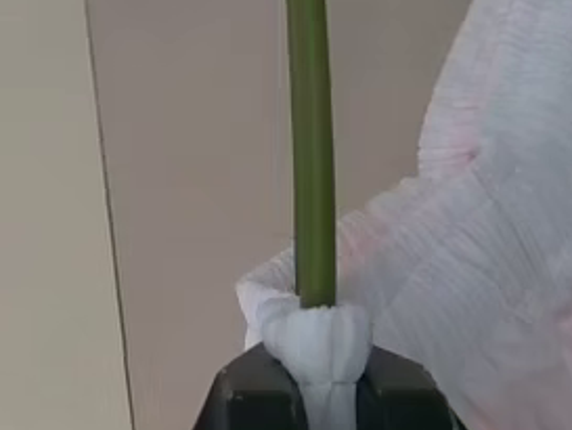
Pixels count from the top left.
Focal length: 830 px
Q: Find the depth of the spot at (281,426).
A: Depth: 7.0 centimeters.
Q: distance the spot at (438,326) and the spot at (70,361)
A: Around 24.0 centimeters.
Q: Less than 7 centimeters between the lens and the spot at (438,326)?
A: no
